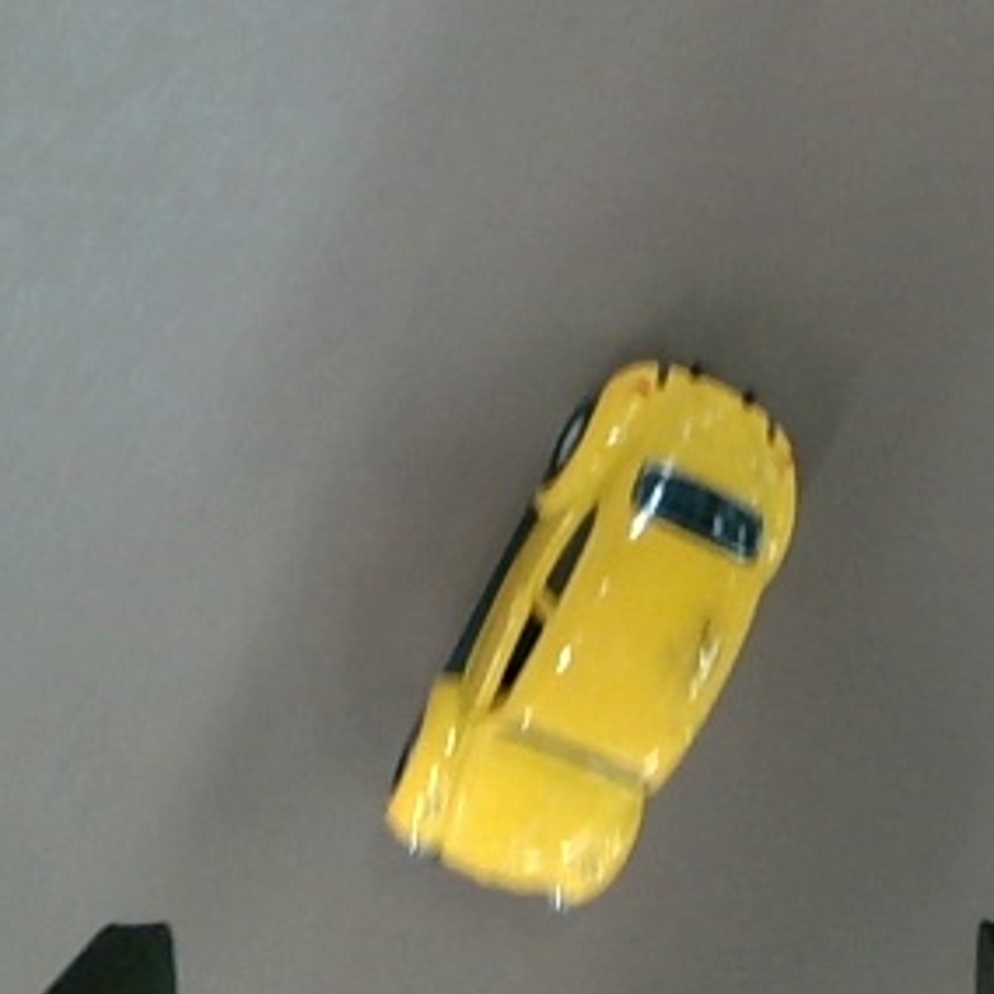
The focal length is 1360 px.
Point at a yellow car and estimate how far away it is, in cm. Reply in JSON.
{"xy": [589, 666], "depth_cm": 23.8}
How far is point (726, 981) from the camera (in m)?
0.291
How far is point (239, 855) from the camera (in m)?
0.264
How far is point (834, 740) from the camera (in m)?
0.285
